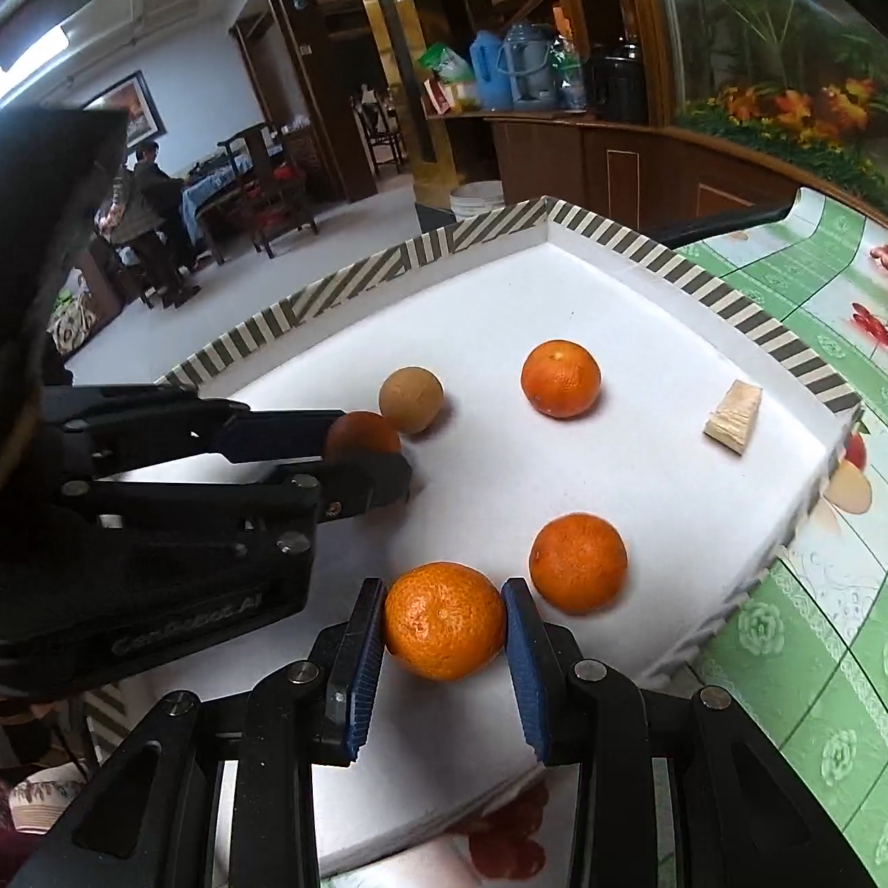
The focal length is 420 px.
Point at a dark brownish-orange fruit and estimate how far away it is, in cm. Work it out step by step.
Pixel: (361, 432)
Opposite edges: (326, 438), (396, 429)
Span in pixels = √((396 - 326)² + (438 - 429)²) = 71 px
Real span ≈ 2.6 cm
Distance = focal length × real span / span in pixels = 420 × 2.6 / 71 = 15.4 cm
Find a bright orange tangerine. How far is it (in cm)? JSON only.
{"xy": [444, 620], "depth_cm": 10.2}
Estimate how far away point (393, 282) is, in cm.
21.6
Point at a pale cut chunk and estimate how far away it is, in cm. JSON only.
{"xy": [734, 415], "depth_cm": 13.0}
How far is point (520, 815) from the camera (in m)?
0.10
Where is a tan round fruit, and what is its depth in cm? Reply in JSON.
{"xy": [410, 398], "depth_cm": 16.1}
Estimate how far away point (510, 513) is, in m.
0.15
